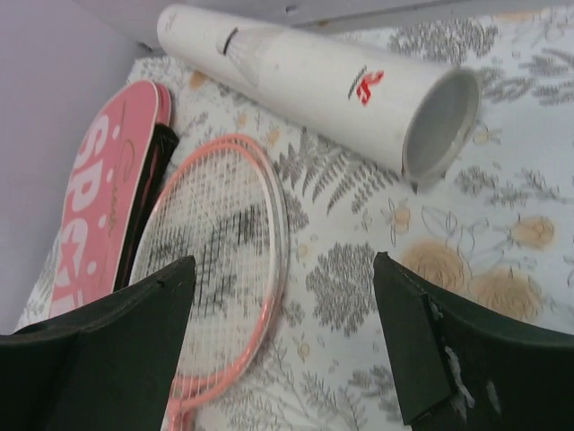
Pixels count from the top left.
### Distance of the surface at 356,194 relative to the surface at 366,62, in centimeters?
roughly 9.1 centimeters

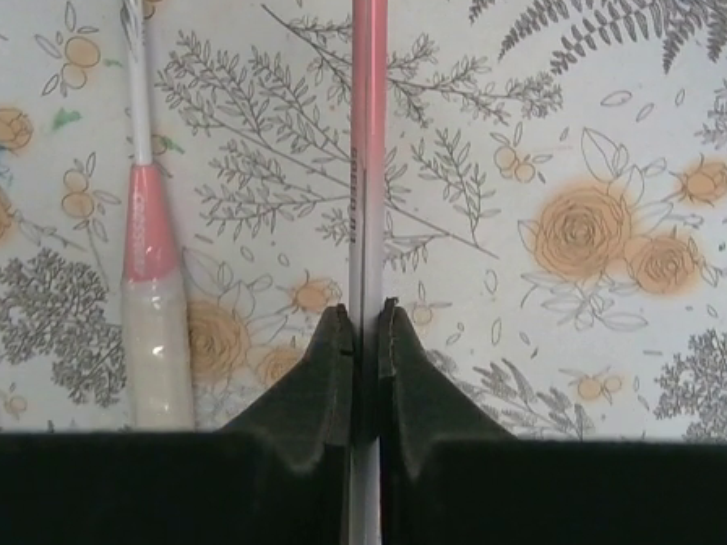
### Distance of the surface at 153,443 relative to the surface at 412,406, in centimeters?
roughly 5.7 centimeters

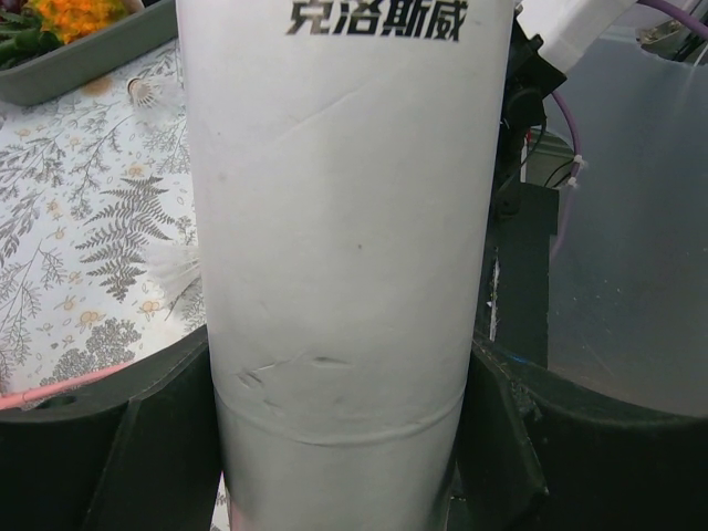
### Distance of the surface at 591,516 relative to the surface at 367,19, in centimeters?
roughly 7.8 centimeters

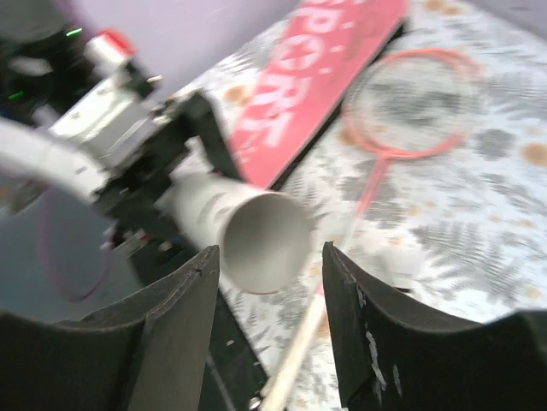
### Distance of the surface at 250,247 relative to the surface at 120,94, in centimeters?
roughly 12.2 centimeters

